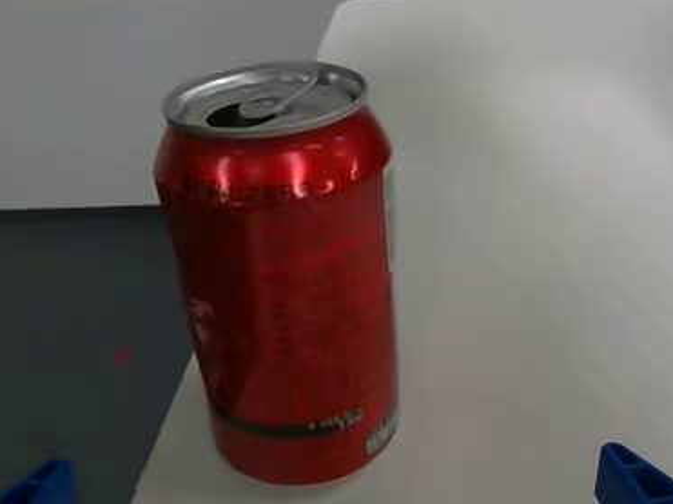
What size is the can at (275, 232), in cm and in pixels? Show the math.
Physical span ~ 13.2 cm
Edge pixels: (269, 64), (284, 482)
Apparent span = sqrt((284 - 269)**2 + (482 - 64)**2) = 418 px
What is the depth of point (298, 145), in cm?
18.0
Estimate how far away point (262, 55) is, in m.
1.835
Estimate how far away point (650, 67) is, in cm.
58.9
